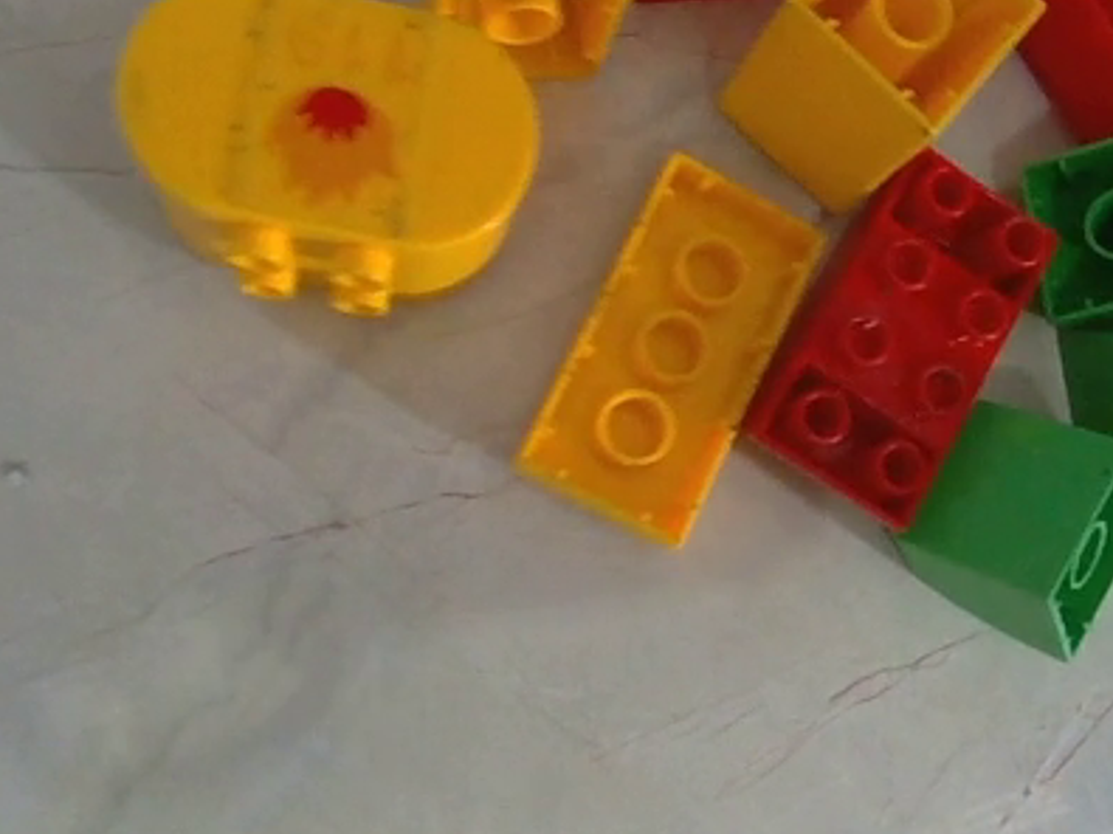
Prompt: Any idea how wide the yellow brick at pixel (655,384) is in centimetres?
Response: 3.1 centimetres

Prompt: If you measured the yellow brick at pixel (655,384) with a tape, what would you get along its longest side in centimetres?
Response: 6.3 centimetres

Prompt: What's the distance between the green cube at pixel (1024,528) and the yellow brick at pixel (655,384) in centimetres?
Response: 6.7 centimetres

